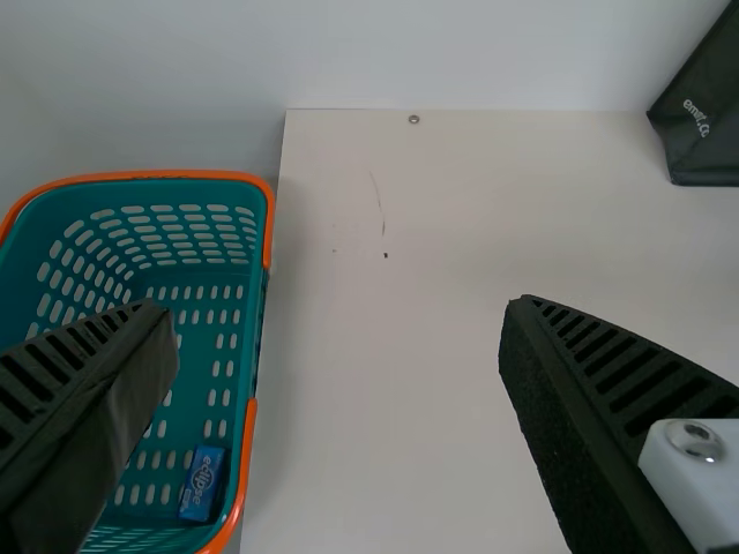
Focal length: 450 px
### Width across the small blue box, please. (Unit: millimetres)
36 millimeters.

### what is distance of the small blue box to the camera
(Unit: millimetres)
500 millimeters.

